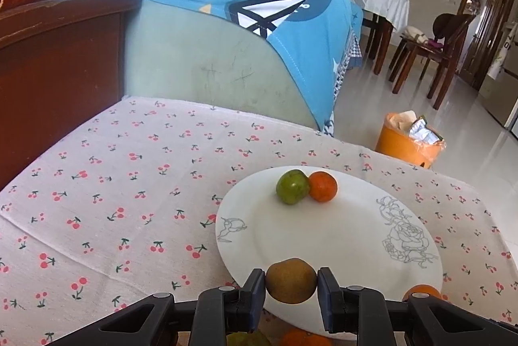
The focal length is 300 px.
<question>which is deeper the white plate or the orange bin
Use a full sentence.</question>
<answer>For the white plate versus the orange bin, the deeper object is the orange bin.</answer>
<question>What's the distance from my viewpoint to the brown-green fruit at (292, 279), in inches? Tell me briefly.</question>
<answer>The depth of the brown-green fruit at (292, 279) is 5.5 in.</answer>
<question>Tell me if the green fruit at (292, 187) is wider than 0.6 in. True or false?</question>
<answer>True.</answer>
